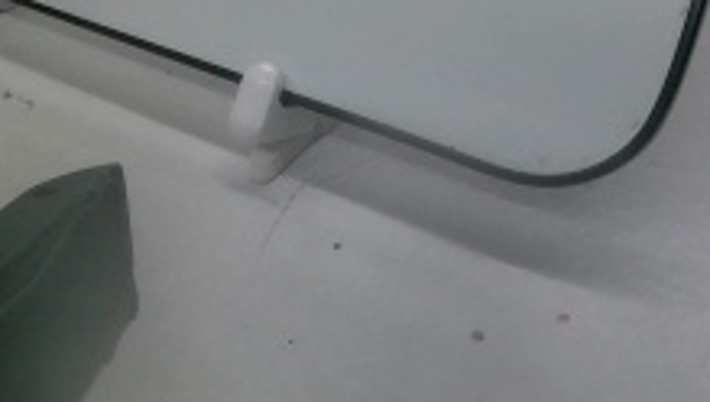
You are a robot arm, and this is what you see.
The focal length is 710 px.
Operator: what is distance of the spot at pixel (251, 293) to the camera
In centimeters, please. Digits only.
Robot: 18.9
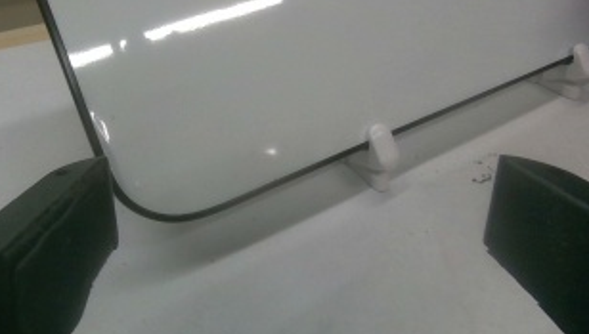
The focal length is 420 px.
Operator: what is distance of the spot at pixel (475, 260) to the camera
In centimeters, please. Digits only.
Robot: 19.3
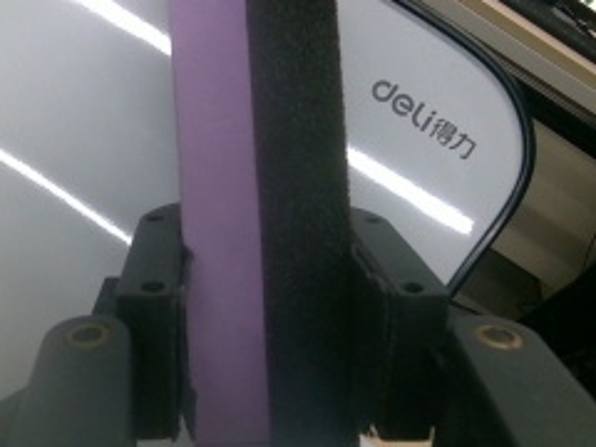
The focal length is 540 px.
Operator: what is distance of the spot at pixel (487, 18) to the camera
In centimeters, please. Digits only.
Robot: 118.2
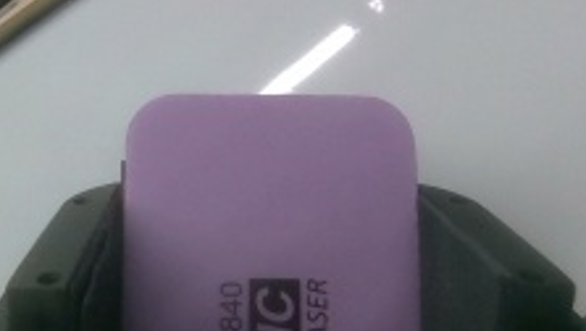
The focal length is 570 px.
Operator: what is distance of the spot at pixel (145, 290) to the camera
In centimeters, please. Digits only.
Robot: 9.0
